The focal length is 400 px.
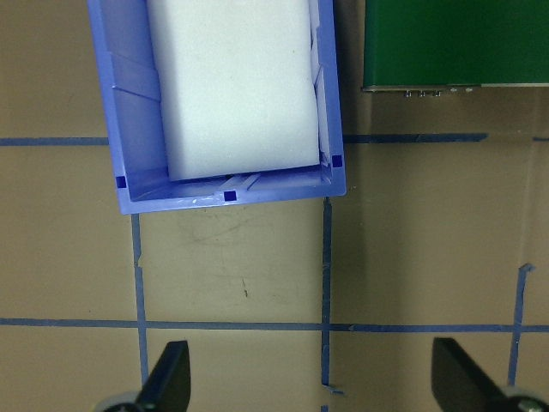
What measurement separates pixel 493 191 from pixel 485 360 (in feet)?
0.718

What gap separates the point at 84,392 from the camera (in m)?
0.556

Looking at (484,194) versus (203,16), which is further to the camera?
(484,194)

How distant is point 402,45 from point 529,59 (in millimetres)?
121

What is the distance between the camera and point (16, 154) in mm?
500

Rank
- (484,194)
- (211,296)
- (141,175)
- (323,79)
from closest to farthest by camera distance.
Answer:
(323,79) < (141,175) < (484,194) < (211,296)

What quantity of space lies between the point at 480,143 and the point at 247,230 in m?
0.296

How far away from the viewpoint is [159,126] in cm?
43.3

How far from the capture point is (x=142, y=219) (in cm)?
50.5

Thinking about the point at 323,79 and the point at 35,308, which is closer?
the point at 323,79

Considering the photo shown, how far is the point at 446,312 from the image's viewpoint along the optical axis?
502 millimetres

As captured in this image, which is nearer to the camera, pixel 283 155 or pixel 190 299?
pixel 283 155

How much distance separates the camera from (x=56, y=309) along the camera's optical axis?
0.536 meters

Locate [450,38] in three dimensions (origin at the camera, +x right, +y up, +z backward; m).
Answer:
(0.165, 0.161, -0.379)

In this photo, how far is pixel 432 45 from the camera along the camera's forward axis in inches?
15.01

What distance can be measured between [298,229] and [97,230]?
259 millimetres

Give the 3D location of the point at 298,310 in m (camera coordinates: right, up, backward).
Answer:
(0.027, -0.134, -0.513)

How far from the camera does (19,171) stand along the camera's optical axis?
1.652 feet

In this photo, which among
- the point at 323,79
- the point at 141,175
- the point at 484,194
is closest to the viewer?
the point at 323,79

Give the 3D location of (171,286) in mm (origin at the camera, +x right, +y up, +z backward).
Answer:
(-140, -104, -519)

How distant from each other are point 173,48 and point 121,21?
0.070 m

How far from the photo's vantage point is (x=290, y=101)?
0.431 meters

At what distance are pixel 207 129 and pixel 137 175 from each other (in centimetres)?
10.2
